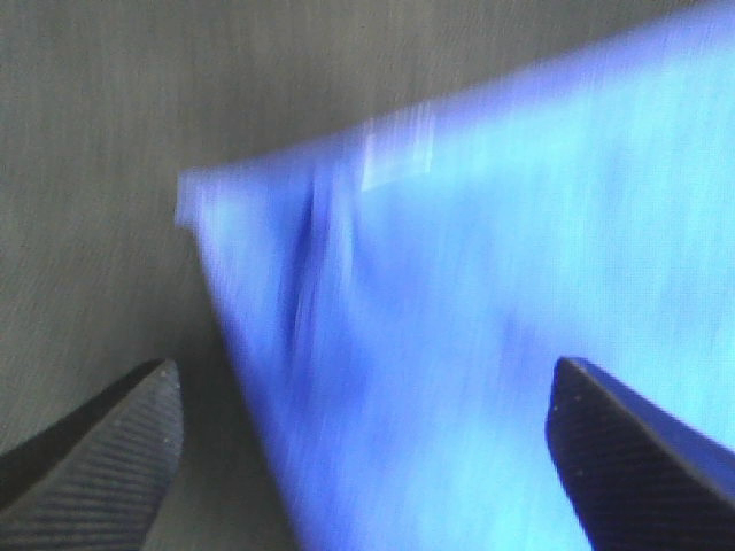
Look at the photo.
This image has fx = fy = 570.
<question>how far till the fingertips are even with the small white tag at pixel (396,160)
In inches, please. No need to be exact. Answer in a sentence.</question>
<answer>The remaining forward travel before the fingers are even with the small white tag at pixel (396,160) is 3 in.</answer>
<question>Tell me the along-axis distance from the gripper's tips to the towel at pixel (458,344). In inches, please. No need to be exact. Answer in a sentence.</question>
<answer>Projected onto the approach axis, the distance from the fingertips to the towel at pixel (458,344) comes to 2 in.</answer>
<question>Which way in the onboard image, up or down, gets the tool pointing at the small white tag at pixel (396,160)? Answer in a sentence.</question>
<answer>In the gripper's camera frame, the direction toward the small white tag at pixel (396,160) is up.</answer>
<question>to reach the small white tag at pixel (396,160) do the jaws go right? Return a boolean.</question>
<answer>True</answer>
